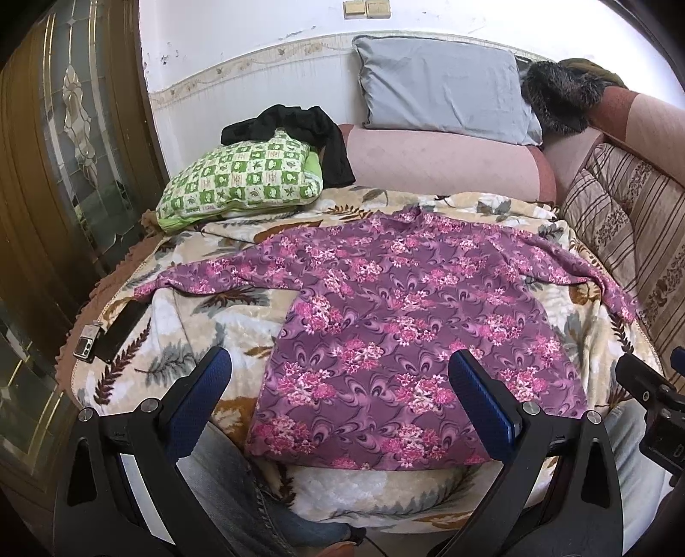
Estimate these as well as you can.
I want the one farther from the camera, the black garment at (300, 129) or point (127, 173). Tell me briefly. As for the black garment at (300, 129) and point (127, 173), the farther away is point (127, 173).
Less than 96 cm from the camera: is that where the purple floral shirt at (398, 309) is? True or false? True.
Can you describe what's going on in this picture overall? A long-sleeved floral garment is spread out flat on a bed or couch, with its sleeves stretched to the sides. Pillows, cushions and some dark items are piled along the back, near a white wall. Black gripper parts with blue pads reach in from the bottom, and a person's jeans are visible below.
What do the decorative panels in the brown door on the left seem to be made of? They seem to be made of glass.
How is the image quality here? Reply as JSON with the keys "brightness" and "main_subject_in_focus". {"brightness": "well lit", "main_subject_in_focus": true}
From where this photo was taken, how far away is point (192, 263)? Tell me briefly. The depth of point (192, 263) is 53.4 cm.
